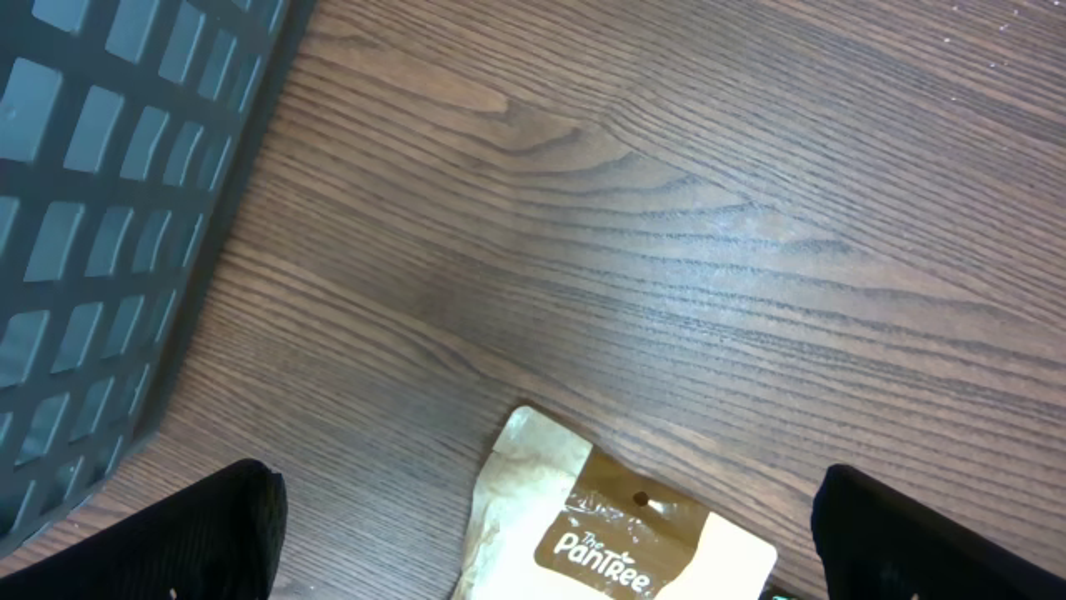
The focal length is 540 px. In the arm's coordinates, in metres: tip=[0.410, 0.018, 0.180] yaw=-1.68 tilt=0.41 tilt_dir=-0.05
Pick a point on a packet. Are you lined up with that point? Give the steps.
Packet: pixel (583, 532)
Spot straight below the gripper: (545, 351)
Gap right in the picture ≈ 0.019 m
Gap up in the picture ≈ -0.085 m
Picture right, in the arm's axes = (cos(yaw), sin(yaw)) = (cos(-1.68), sin(-1.68)) = (-0.109, -0.994)
Picture up, in the arm's axes = (-sin(yaw), cos(yaw)) = (0.994, -0.109)
Move = gap right × picture right + gap up × picture up = 0.019 × (-0.109, -0.994) + (-0.085) × (0.994, -0.109) = (-0.087, -0.010) m
Goal = tip + move = (0.410, 0.018) + (-0.087, -0.010) = (0.323, 0.008) m
Distance to move = √((-0.087)² + (-0.010)²) = 0.088 m
Lined up (within 0.02 m)? 0.088 ≥ 0.02, so no
